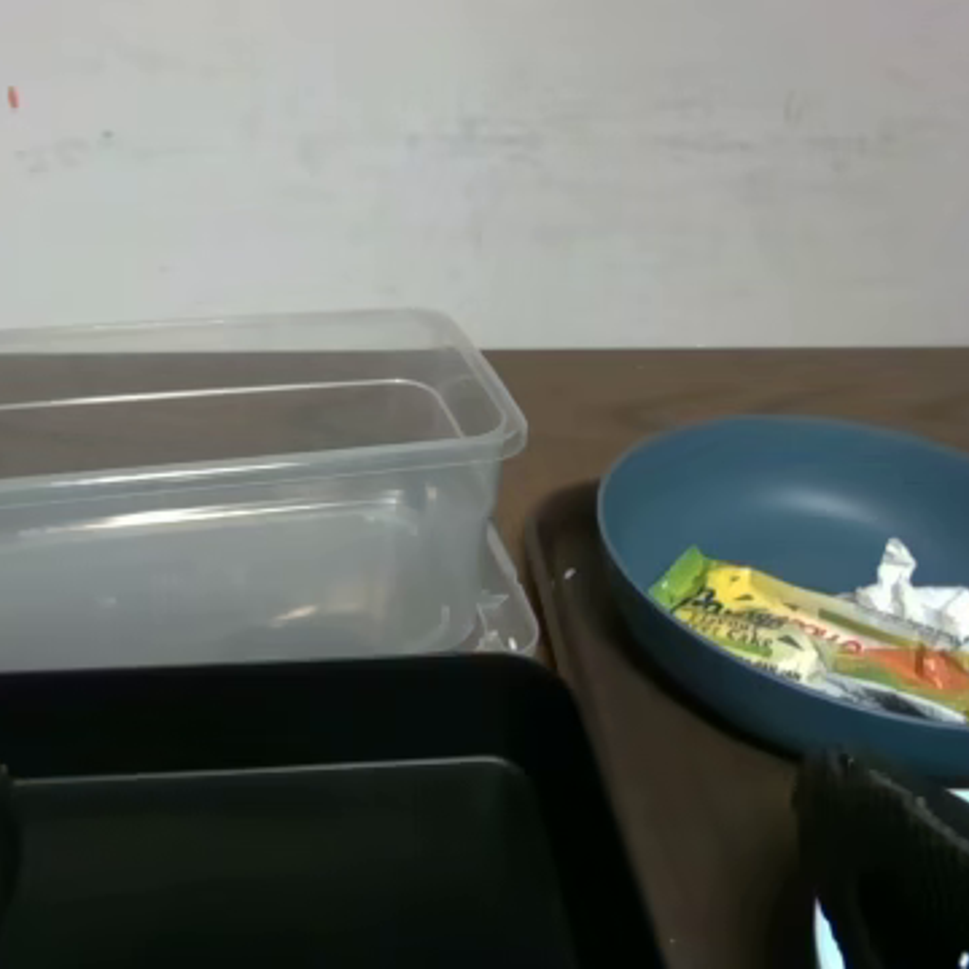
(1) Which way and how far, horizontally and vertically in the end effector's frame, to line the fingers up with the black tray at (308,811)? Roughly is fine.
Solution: left: 3 cm, down: 15 cm
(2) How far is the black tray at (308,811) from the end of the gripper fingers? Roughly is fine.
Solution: about 21 cm
